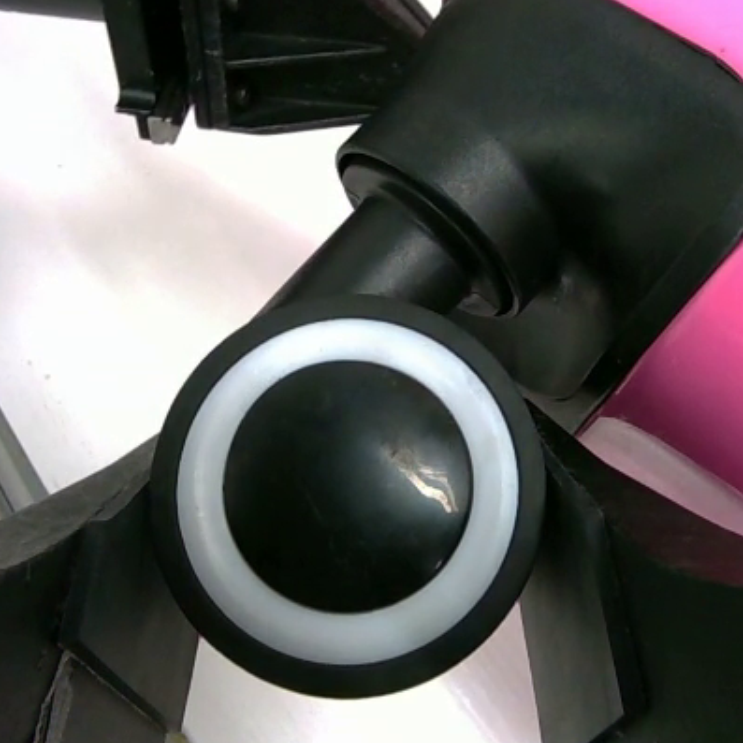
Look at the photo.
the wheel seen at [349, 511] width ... 5.2 cm.
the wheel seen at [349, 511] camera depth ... 9.2 cm.
